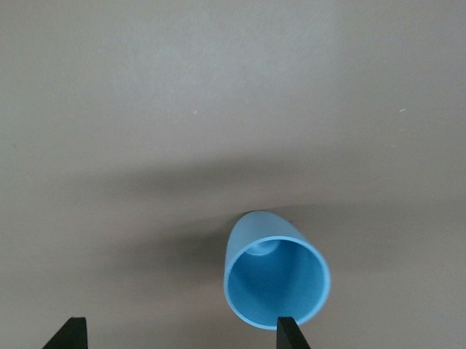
<question>How far is it from the fingertips to the blue cup?
[a] 74.7 cm [b] 35.8 cm [c] 17.1 cm [d] 155.9 cm</question>
<answer>c</answer>
